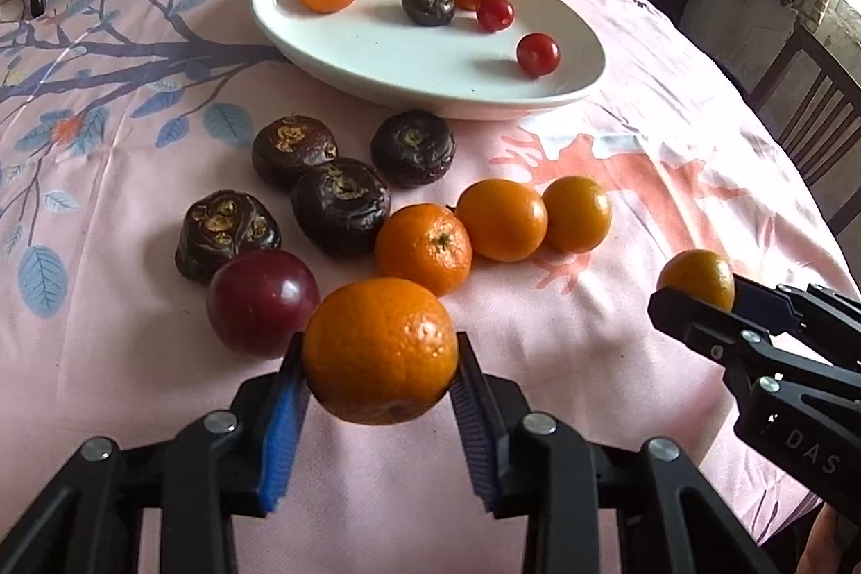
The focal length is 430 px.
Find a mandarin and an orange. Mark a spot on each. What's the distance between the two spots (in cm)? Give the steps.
Mandarin: at (380, 350), depth ≈ 9.3 cm
Orange: at (699, 280), depth ≈ 13.1 cm
Difference in the image plane ≈ 12.5 cm
Depth difference = 13.1 - 9.3 = 3.8 cm
Straight-line distance = √(difference in the image plane² + depth difference²) = √(12.5² + 3.8²) = 13.1 cm
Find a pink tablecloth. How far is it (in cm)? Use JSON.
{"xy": [32, 349], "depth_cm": 13.3}
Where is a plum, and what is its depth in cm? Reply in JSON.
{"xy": [261, 302], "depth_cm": 13.0}
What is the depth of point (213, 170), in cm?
19.8
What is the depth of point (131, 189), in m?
0.186
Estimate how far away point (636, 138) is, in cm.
24.9
